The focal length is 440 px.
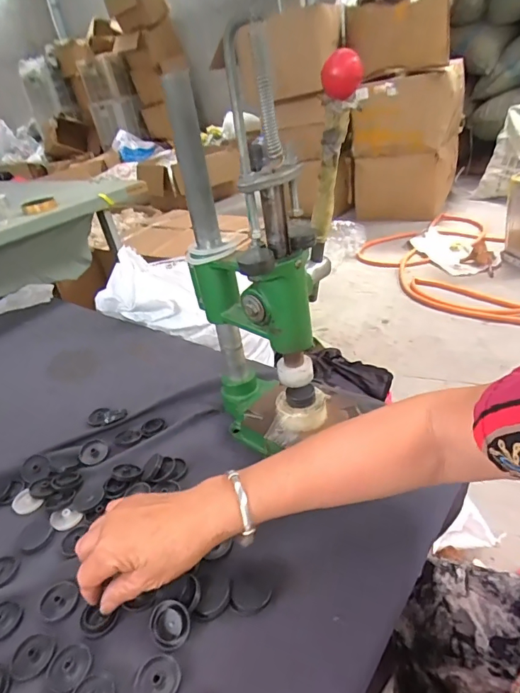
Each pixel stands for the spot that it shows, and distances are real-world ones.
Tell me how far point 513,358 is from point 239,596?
51.15 inches

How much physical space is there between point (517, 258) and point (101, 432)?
196.3 centimetres

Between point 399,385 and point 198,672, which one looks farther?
point 399,385

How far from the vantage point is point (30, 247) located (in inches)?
41.00

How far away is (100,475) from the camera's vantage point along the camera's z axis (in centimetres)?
51.2

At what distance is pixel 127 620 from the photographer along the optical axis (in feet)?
1.212

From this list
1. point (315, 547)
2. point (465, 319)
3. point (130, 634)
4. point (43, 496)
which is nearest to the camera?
point (130, 634)

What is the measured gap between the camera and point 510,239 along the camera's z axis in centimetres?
198.9

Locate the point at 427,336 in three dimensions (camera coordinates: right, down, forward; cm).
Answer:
(58.8, -3.6, 155.0)

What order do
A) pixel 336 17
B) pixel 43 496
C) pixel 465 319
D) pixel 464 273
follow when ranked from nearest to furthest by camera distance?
1. pixel 43 496
2. pixel 465 319
3. pixel 464 273
4. pixel 336 17

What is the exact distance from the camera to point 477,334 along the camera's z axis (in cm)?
153.9

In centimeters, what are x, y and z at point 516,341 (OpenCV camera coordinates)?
(84.6, -1.8, 145.9)

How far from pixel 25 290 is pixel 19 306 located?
44 mm

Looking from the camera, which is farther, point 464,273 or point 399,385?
point 464,273

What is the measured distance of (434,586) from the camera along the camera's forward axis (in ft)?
1.419

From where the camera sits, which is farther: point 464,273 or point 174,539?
point 464,273

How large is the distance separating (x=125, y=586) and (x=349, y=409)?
0.290 m

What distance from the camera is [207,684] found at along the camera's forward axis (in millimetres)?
326

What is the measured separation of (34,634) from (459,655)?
38.2cm

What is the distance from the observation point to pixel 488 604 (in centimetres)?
41.4

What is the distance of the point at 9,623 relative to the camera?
1.265 feet

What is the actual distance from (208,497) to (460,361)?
4.088 ft

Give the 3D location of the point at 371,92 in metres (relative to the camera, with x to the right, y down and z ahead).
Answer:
(0.596, -1.357, 2.360)
